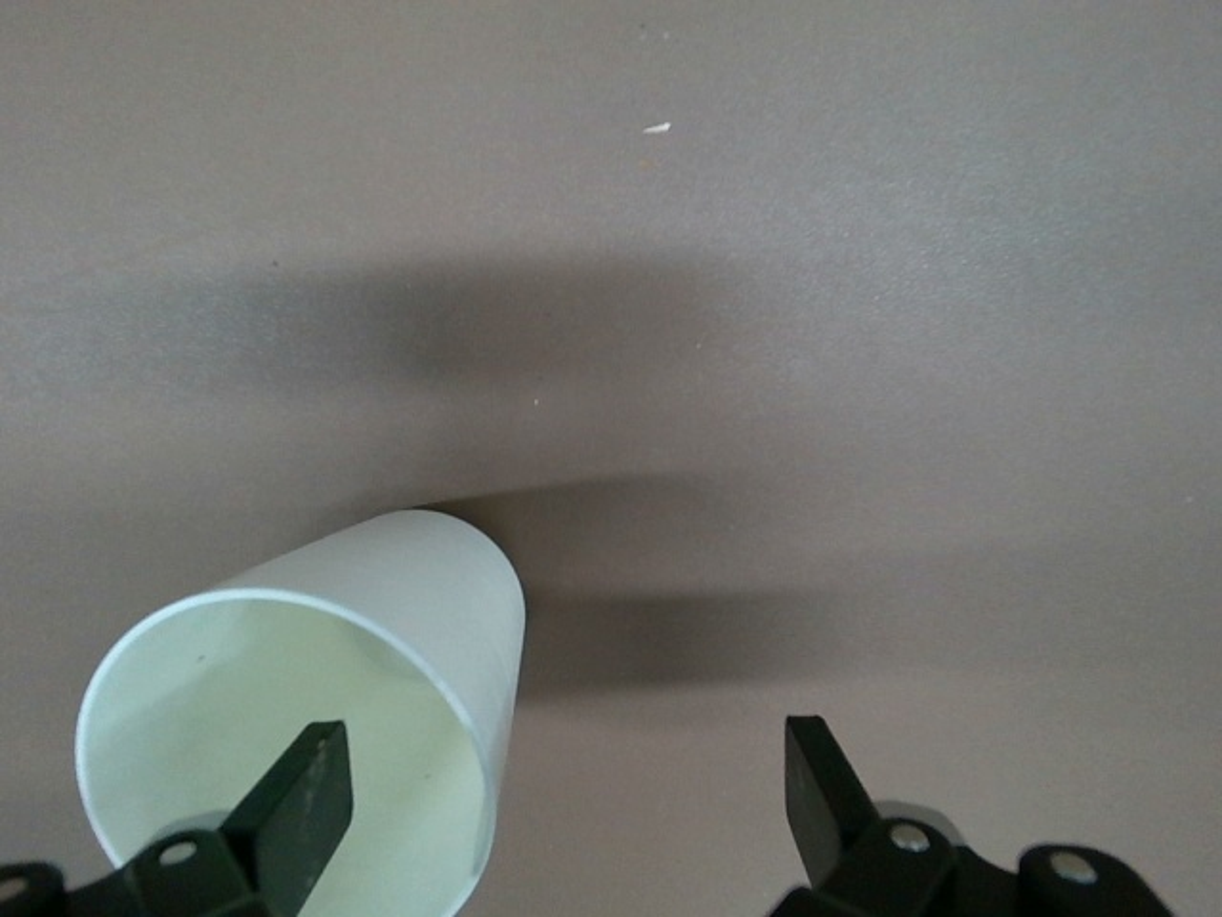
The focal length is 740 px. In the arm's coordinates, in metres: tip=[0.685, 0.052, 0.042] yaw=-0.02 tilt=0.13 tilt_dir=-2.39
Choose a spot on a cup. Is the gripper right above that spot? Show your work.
Cup: pixel (384, 629)
Spot straight below the gripper: (590, 639)
Error right in the image ≈ -0.023 m
Error up in the image ≈ 0.041 m
Image right, in the arm's axes = (cos(yaw), sin(yaw)) = (cos(-0.02), sin(-0.02)) = (1.000, -0.020)
Image up, in the arm's axes = (-sin(yaw), cos(yaw)) = (0.020, 1.000)
Move = error right × image right + error up × image up = -0.023 × (1.000, -0.020) + 0.041 × (0.020, 1.000) = (-0.022, 0.041) m
Goal = tip + move = (0.685, 0.052) + (-0.022, 0.041) = (0.663, 0.093) m
Length of the move = √((-0.022)² + 0.041²) = 0.047 m
Lined up (within 0.02 m)? 0.047 ≥ 0.02, so no
